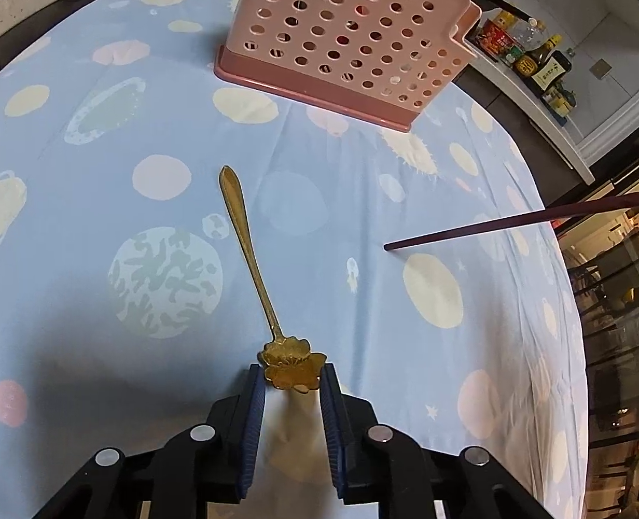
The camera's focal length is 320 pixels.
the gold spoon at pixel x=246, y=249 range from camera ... 0.148 m
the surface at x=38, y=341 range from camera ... 0.086 m
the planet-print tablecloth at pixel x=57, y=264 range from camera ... 0.102 m
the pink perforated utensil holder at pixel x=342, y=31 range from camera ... 0.178 m
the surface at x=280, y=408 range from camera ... 0.122 m
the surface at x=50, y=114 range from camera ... 0.126 m
